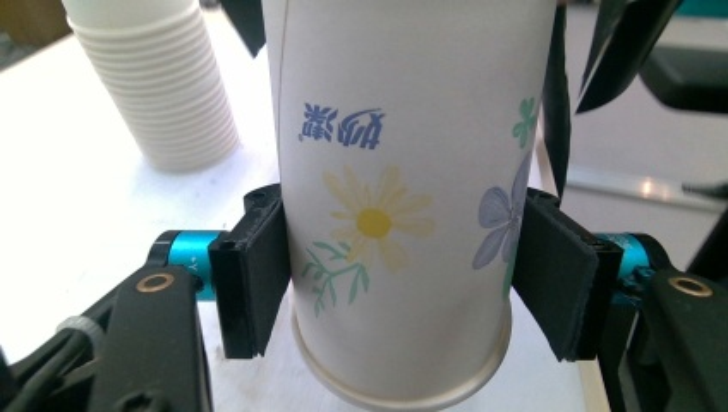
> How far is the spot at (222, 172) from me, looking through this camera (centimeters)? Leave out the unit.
27.0
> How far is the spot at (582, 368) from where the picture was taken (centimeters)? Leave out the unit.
16.9
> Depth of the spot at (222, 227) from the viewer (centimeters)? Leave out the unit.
23.3
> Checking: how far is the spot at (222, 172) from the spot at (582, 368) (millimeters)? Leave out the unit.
247
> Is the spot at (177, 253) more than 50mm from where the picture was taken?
yes
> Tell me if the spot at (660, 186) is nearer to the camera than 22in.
no
